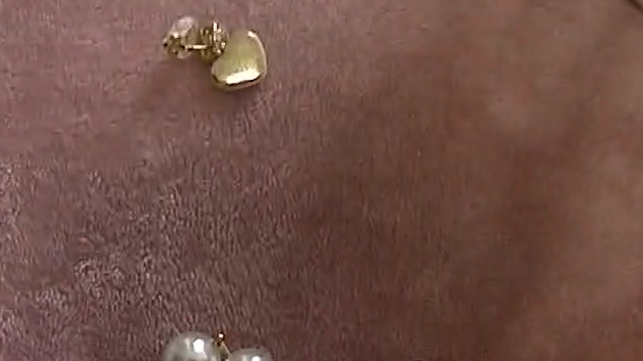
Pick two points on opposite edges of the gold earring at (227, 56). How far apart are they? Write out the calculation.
Physical span ≈ 2.4 cm
Endpoints: (164, 41), (266, 66)
Span in the image = √((266 − 164)² + (66 − 41)²) = 105 px
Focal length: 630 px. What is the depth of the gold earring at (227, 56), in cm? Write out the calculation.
Depth = focal length × physical span / span in the image = 630 × 2.4 / 105 = 14.4 cm
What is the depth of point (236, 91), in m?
0.137
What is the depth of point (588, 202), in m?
0.125
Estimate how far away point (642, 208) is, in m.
0.124
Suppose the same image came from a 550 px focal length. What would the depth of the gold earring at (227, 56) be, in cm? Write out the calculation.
Depth = focal length × physical span / span in the image = 550 × 2.4 / 105 = 12.6 cm
